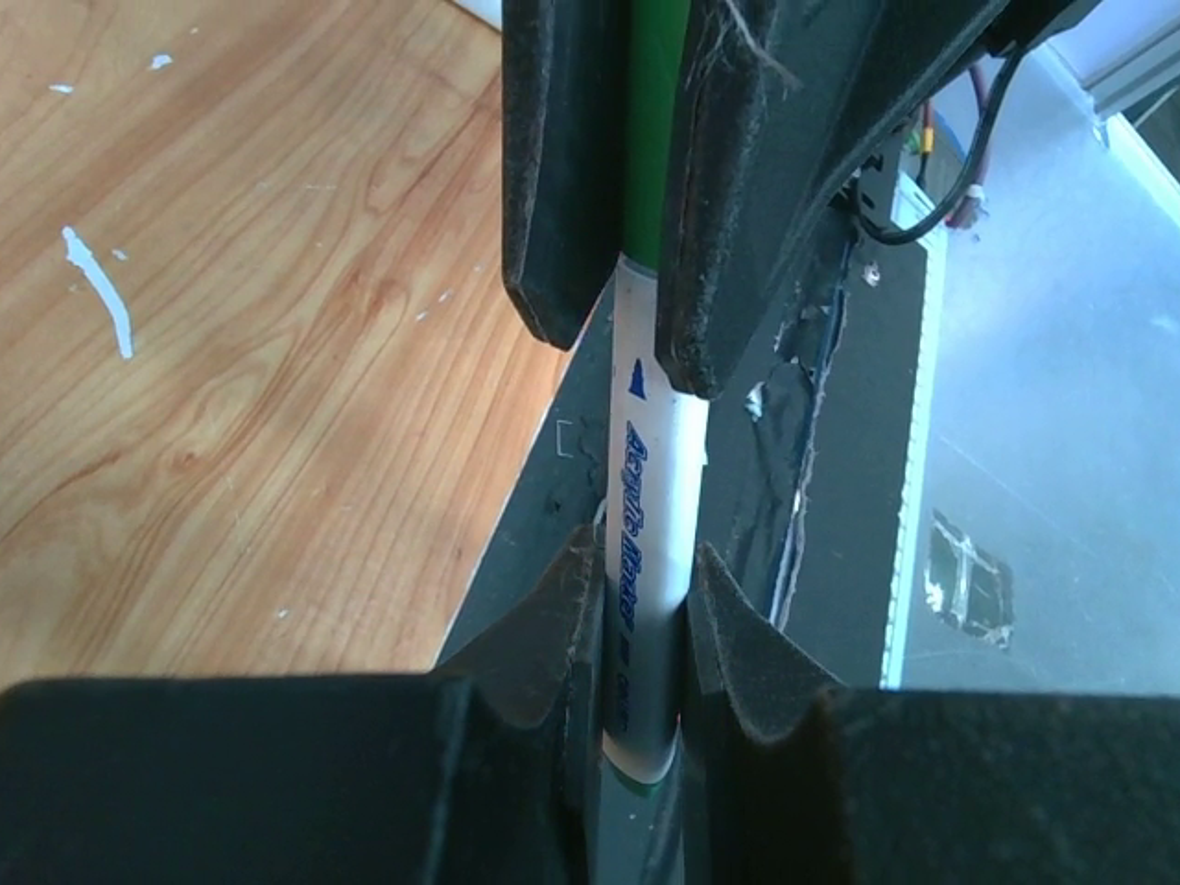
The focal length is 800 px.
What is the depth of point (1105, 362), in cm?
50.6
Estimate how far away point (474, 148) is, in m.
0.262
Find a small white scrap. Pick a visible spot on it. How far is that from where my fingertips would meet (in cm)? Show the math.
Where the fingertips would meet: at (646, 550), depth ≈ 14.9 cm
Small white scrap: at (80, 253), depth ≈ 18.2 cm
Ahead = object depth - fingertip depth = 18.2 - 14.9 = 3.3 cm
Right of the fingertips ≈ -13.1 cm
Down from the fingertips ≈ -6.4 cm
Distance = √(ahead² + right² + down²) = √(3.3² + (-13.1)² + (-6.4)²) = 14.9 cm
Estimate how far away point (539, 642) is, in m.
0.090
